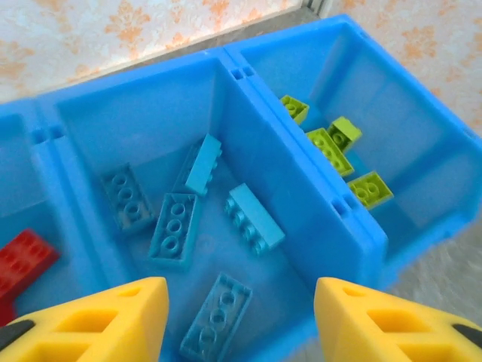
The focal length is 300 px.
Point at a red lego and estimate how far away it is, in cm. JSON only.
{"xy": [27, 256], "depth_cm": 24.0}
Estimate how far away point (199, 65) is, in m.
0.25
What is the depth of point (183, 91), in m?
0.26
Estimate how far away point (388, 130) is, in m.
0.31
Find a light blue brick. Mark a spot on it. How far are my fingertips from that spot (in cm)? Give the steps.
Where the fingertips would meet: pixel (241, 291), depth: about 9.4 cm
Light blue brick: pixel (206, 341), depth: about 22.7 cm
Forward = object depth - fingertip depth = 22.7 - 9.4 = 13.3 cm
Right of the fingertips: about -2.5 cm
Down from the fingertips: about 8.8 cm
Distance = sqrt(forward^2 + right^2 + down^2) = sqrt(13.3^2 + (-2.5)^2 + 8.8^2) = 16.1 cm
